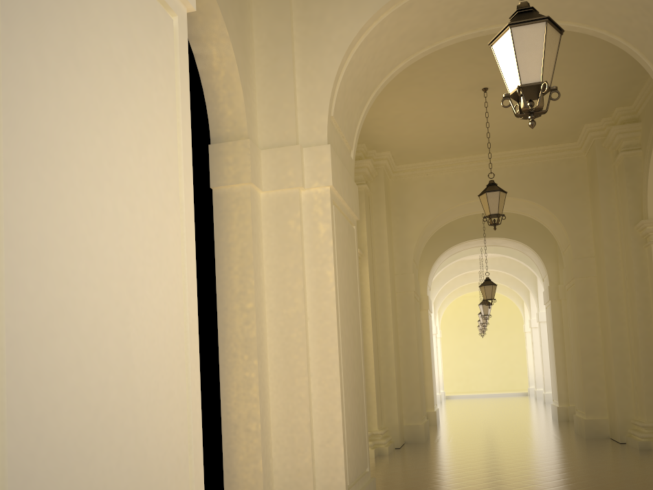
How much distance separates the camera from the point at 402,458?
1124 cm

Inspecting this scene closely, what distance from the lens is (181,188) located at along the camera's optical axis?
2.98 meters

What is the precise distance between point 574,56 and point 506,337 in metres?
31.0

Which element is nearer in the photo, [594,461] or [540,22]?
[540,22]

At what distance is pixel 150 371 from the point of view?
8.02 ft

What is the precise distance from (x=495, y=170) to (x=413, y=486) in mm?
8460

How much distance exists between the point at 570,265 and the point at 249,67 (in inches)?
391

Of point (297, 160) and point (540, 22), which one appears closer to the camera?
point (540, 22)

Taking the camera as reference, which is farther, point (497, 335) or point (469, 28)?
point (497, 335)

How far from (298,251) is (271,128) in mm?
1307

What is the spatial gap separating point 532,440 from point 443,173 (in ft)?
21.4

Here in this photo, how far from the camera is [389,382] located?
42.8ft

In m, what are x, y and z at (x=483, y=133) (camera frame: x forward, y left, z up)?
(13.16, -3.31, 2.31)

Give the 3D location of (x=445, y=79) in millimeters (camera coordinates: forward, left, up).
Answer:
(10754, -2019, 2778)

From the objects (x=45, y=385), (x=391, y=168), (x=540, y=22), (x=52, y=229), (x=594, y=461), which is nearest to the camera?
(x=45, y=385)

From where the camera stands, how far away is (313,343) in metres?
5.94

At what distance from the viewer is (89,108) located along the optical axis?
2.31 metres

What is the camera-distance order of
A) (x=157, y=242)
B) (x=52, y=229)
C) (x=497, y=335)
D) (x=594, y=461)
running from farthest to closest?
(x=497, y=335)
(x=594, y=461)
(x=157, y=242)
(x=52, y=229)

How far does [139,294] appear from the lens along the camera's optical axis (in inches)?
96.4

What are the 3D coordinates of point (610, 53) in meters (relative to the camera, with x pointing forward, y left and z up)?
(10.19, -4.55, 3.04)

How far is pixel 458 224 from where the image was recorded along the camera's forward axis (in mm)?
18900

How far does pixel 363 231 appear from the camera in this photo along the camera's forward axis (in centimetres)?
1305

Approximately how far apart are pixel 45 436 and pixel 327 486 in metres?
4.30
